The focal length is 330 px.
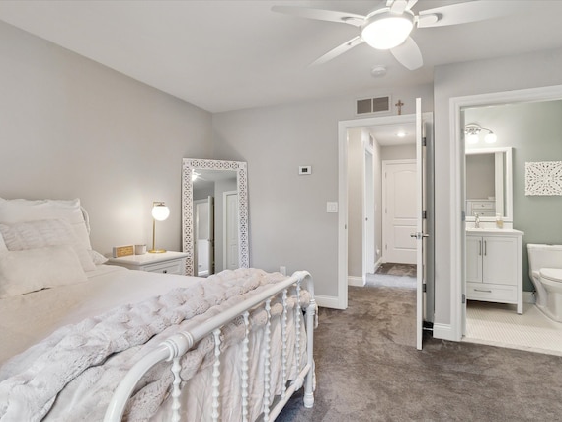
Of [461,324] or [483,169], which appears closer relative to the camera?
[461,324]

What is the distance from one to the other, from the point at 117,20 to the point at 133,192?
5.22 ft

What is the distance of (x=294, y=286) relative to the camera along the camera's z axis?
6.11 feet

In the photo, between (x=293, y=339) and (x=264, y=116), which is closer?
(x=293, y=339)

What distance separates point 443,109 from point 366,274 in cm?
341

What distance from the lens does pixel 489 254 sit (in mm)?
3760

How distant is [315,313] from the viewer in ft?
6.69

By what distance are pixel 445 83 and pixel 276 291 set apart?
102 inches

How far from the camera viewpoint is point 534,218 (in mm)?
4039

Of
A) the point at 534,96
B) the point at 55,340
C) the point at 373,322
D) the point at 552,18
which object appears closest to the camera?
the point at 55,340

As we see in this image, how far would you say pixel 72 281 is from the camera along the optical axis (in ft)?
6.26

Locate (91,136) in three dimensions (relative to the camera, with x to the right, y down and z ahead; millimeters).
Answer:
(-1688, -658, 2830)

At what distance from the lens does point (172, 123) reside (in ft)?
12.4

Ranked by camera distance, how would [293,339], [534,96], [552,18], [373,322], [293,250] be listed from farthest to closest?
[293,250] → [373,322] → [534,96] → [552,18] → [293,339]

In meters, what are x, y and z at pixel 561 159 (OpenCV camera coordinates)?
(3.27, -0.60, 3.95)

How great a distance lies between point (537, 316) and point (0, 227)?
4854 millimetres

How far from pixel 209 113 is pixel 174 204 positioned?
143 centimetres

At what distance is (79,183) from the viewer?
107 inches

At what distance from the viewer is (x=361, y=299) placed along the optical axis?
4238mm

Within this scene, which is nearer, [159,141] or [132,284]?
[132,284]

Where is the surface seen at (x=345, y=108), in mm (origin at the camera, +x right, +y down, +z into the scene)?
(733, -1181, 3784)

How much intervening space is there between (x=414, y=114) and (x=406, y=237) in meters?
3.77

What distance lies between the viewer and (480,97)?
288 cm
